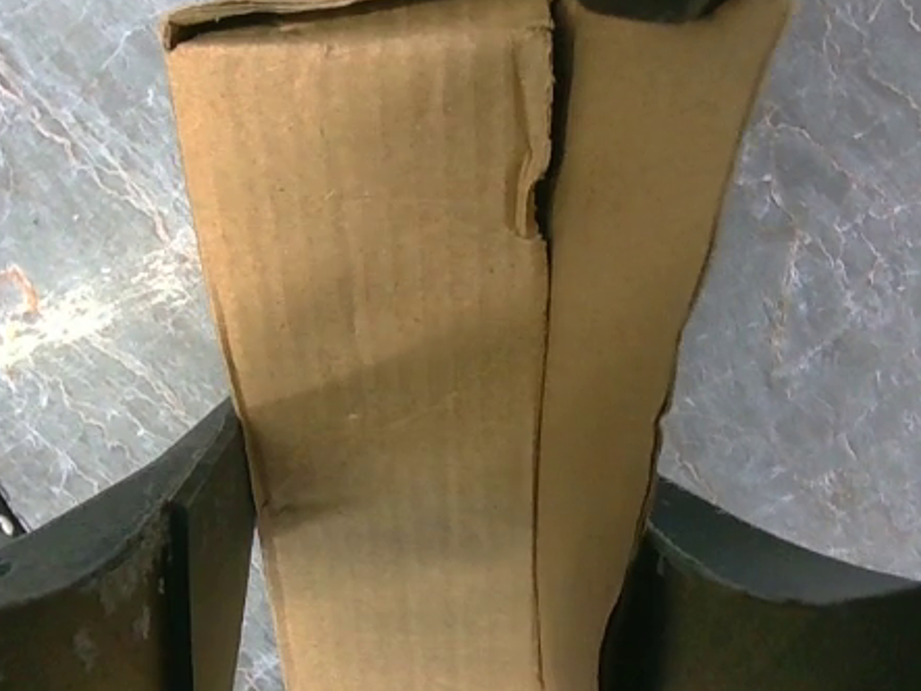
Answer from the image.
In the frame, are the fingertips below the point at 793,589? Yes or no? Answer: no
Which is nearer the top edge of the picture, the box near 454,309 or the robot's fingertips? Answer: the box near 454,309
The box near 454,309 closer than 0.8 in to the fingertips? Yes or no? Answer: no
